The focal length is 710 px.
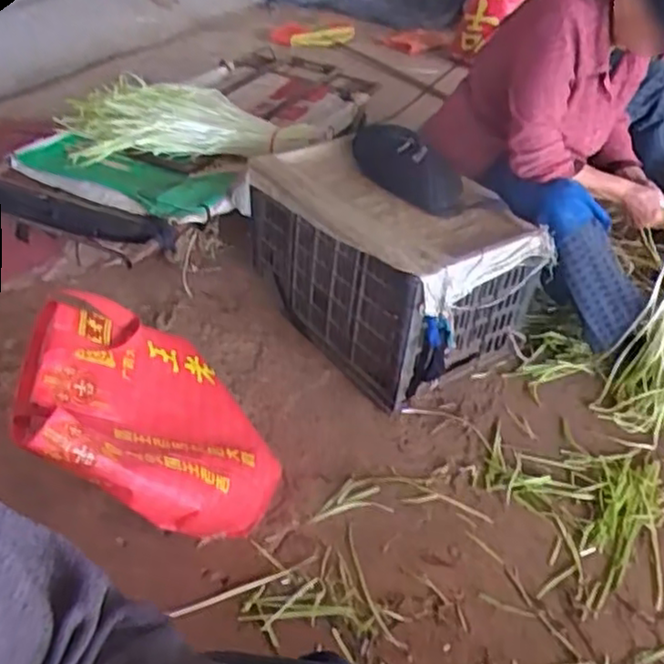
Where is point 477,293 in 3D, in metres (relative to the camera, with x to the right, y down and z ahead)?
(0.253, -0.066, 1.226)

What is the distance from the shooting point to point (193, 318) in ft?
4.869

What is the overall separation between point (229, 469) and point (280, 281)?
570 mm

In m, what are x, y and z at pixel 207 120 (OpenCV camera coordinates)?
(-0.292, -0.494, 1.652)

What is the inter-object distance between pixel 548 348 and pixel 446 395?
28.1 cm

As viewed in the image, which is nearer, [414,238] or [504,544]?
[504,544]

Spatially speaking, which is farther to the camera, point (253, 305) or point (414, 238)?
point (253, 305)

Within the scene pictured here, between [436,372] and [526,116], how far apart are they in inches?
21.29

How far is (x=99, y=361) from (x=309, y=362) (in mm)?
489

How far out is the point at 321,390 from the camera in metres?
1.337

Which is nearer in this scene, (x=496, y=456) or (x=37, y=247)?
(x=496, y=456)

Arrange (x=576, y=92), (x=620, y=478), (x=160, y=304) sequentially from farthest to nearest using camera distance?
(x=160, y=304)
(x=576, y=92)
(x=620, y=478)

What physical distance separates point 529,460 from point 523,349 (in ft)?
0.938

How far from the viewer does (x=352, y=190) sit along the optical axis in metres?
1.355

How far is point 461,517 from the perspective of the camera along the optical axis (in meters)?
1.127

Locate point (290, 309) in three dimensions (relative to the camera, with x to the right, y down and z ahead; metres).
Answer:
(-0.087, -0.047, 1.467)

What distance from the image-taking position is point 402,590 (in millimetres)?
1005

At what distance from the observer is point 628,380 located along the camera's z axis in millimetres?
1389

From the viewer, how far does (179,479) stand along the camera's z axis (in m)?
0.906

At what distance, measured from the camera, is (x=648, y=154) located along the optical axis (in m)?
1.874

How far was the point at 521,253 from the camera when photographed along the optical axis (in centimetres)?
123.5

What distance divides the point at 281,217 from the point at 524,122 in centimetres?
50.7

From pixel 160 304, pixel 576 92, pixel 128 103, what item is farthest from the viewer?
pixel 128 103
